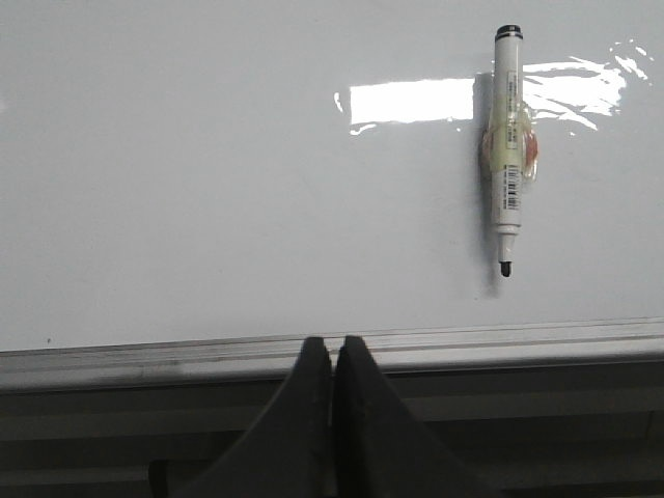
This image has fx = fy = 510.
[request] Depth-wise, which is further back, the surface at (x=480, y=78) or the surface at (x=261, y=454)?
A. the surface at (x=261, y=454)
B. the surface at (x=480, y=78)
[reply] B
[request] Depth reading at the surface at (x=634, y=104)?
A. 29.9 centimeters
B. 14.8 centimeters
C. 60.4 centimeters
D. 121.9 centimeters
[reply] A
[request] How far is the surface at (x=261, y=454) located from the surface at (x=140, y=183)?
A. 52.5 centimeters
B. 24.2 centimeters
[reply] B
[request] How far is the surface at (x=216, y=310) from me, looking through this camera?
A. 69.6 centimeters
B. 43.3 centimeters
C. 111.7 centimeters
D. 27.0 centimeters
[reply] D
[request] Camera distance of the surface at (x=140, y=183)?
A. 28.5 centimeters
B. 65.6 centimeters
C. 43.2 centimeters
D. 18.8 centimeters
[reply] A
[request] Checking: how far is the surface at (x=461, y=286) from my camera right now?
A. 52.5 centimeters
B. 27.3 centimeters
[reply] B
[request] The surface at (x=584, y=365) from the surface at (x=480, y=78), distance?
A. 8.2 centimeters
B. 16.7 centimeters
[reply] B
